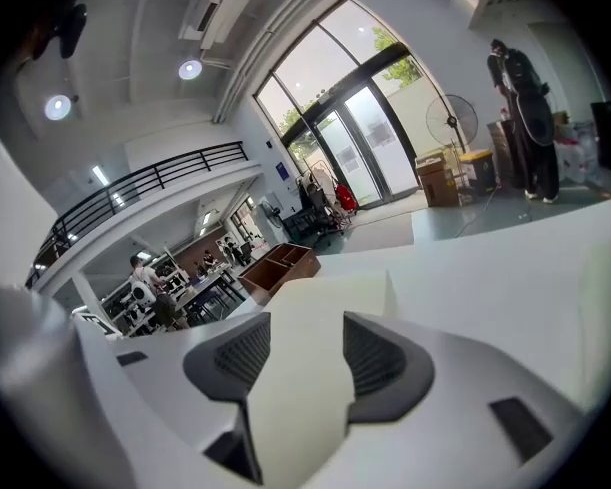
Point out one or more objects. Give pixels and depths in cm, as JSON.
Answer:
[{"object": "folder", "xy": [315, 305], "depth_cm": 23.7}]

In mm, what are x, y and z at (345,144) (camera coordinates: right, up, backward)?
(868, 2138, -2789)

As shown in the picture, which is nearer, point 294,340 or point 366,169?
point 294,340

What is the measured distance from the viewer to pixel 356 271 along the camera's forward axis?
0.371 m

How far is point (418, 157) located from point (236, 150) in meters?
4.709

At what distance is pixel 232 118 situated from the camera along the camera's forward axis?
361.0cm

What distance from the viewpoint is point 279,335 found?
0.694 feet

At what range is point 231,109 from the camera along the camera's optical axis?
335.8 cm

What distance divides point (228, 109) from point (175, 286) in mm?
5224

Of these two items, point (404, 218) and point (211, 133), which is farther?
point (211, 133)

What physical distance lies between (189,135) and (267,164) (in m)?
2.491

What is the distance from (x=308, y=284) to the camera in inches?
11.83

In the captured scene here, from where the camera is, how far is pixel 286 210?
4.455m

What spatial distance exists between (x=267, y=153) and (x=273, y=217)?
184.5 centimetres

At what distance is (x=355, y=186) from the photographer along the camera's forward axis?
3225 mm

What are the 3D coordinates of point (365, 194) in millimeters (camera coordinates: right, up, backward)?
(1378, 1136, -3198)

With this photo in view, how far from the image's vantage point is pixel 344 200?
3.045m

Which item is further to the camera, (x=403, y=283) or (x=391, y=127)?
(x=391, y=127)
